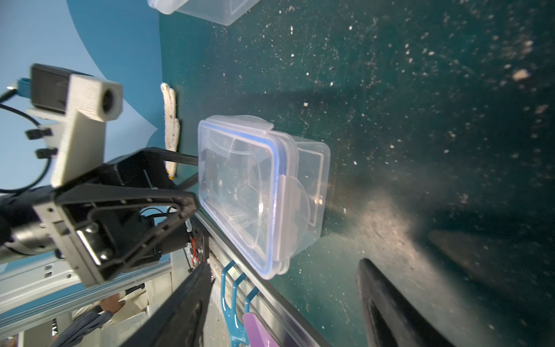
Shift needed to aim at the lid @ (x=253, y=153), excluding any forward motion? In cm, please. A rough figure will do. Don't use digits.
left two centimetres, up four centimetres
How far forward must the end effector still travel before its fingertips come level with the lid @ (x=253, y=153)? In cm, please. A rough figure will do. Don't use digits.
five centimetres
